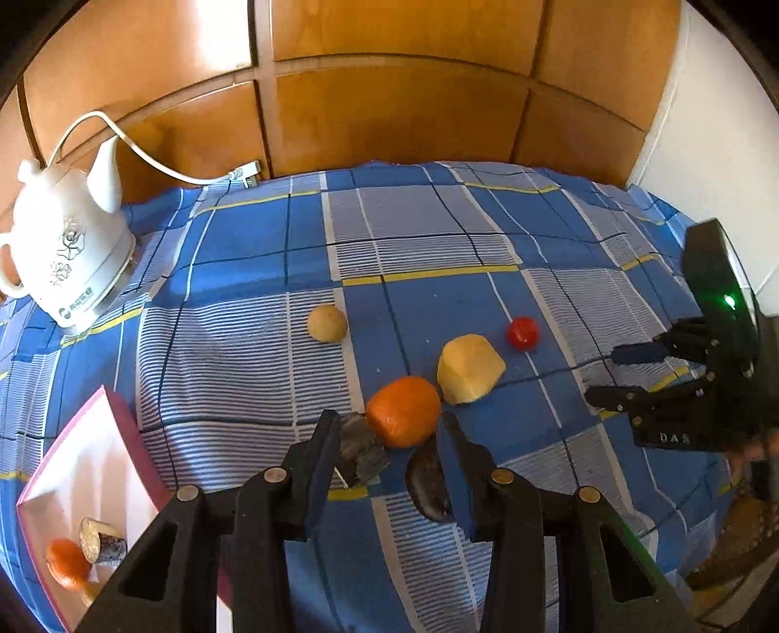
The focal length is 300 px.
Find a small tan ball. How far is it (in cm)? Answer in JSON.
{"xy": [327, 322], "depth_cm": 19.6}
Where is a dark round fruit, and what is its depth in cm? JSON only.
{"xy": [429, 487], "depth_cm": 13.0}
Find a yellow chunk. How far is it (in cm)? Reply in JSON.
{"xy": [470, 367], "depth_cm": 17.5}
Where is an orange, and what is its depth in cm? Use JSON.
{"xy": [403, 412], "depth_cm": 14.9}
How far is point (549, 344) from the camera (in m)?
0.220
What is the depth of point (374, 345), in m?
0.209
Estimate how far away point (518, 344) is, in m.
0.206
